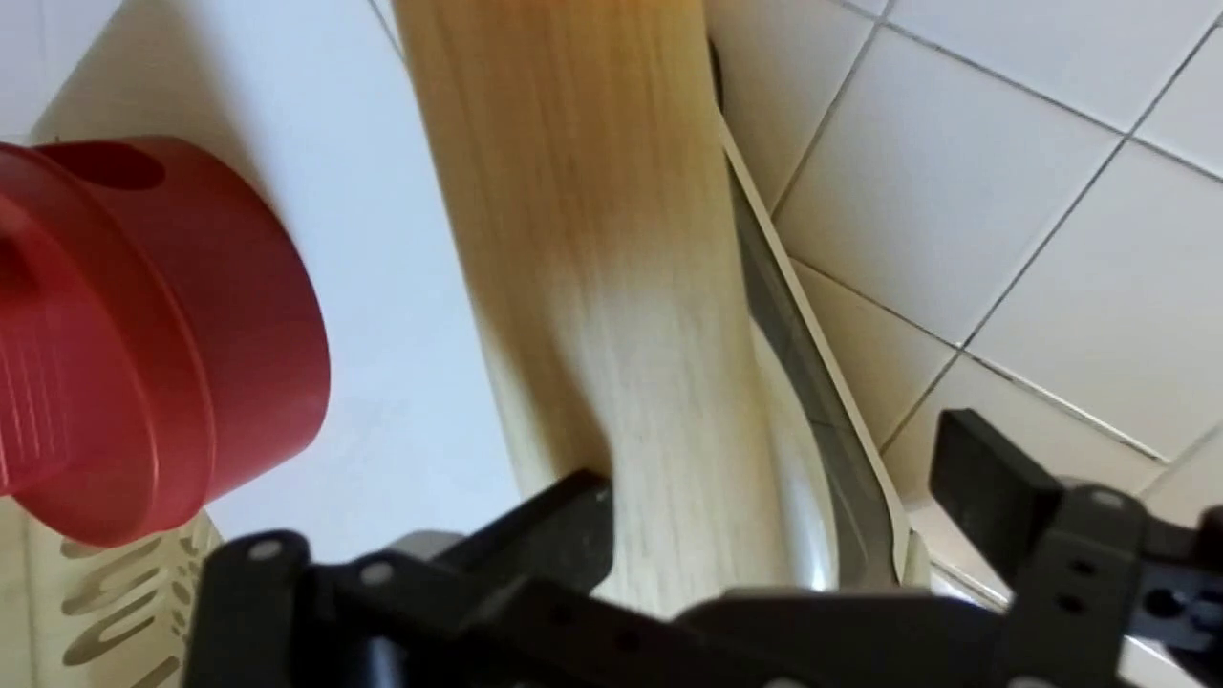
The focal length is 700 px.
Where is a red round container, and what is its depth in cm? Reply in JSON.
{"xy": [167, 371], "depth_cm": 18.1}
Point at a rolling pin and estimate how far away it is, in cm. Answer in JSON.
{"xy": [567, 84], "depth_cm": 11.2}
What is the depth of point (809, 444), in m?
0.183
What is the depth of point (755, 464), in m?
0.137
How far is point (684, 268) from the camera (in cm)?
12.3
